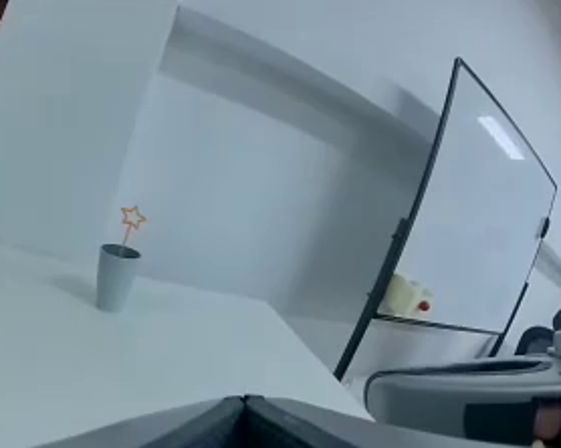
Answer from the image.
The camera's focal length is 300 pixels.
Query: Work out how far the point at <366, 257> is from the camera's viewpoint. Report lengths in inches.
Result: Around 51.0 inches.
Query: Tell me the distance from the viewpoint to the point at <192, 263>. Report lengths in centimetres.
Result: Around 97.5 centimetres.
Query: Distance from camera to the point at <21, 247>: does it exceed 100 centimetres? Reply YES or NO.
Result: NO.
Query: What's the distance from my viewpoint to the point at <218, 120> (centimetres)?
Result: Around 92.2 centimetres.
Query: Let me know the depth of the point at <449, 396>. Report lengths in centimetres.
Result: Around 10.6 centimetres.
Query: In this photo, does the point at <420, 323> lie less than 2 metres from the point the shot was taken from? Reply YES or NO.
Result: YES.
